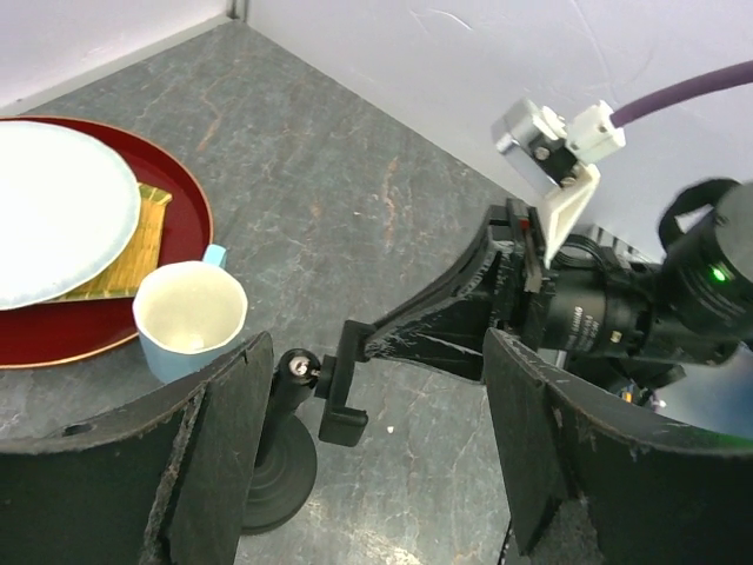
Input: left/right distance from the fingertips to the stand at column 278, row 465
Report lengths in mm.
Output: left 90
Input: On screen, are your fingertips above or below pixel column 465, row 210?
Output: below
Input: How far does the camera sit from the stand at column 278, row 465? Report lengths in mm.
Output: 403
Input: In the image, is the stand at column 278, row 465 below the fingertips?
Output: yes
